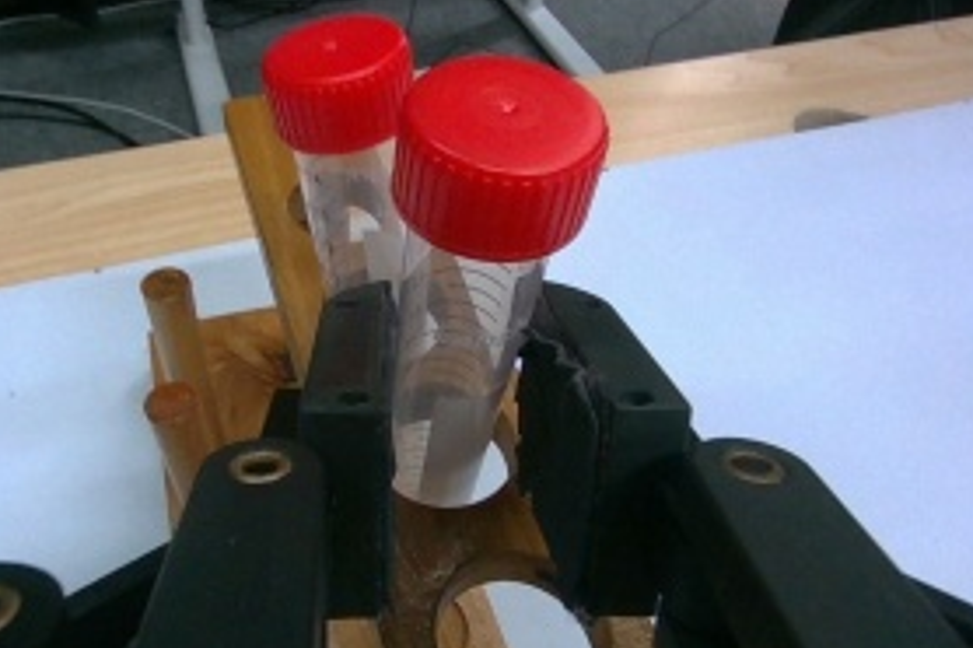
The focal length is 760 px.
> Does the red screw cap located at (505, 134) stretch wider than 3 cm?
Nope
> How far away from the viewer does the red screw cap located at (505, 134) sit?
6.6 cm
